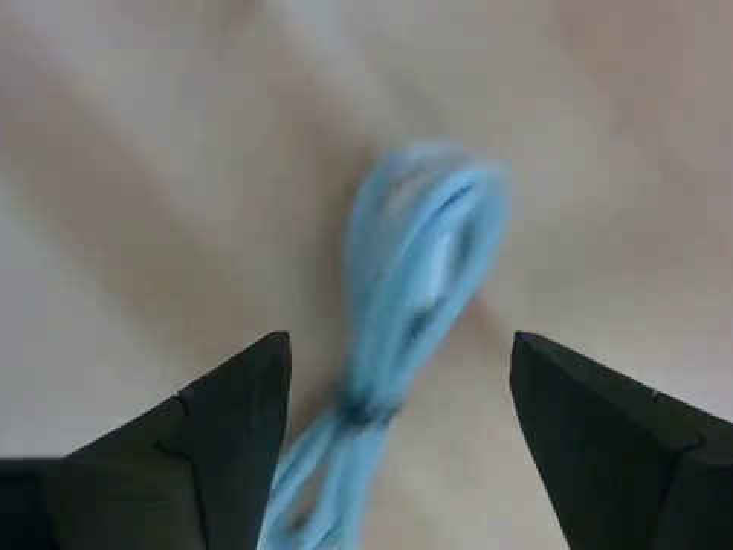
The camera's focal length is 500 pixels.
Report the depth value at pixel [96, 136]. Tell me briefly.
Somewhere near 11.4 cm.
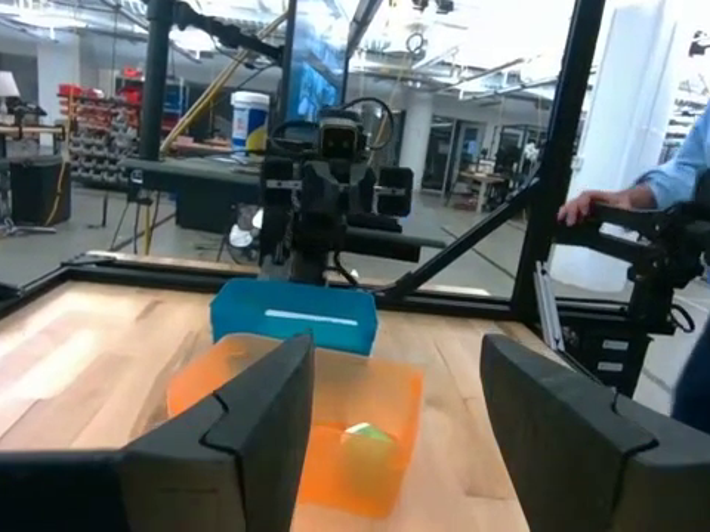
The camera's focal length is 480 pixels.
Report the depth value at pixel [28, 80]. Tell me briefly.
Somewhere near 368.9 cm.
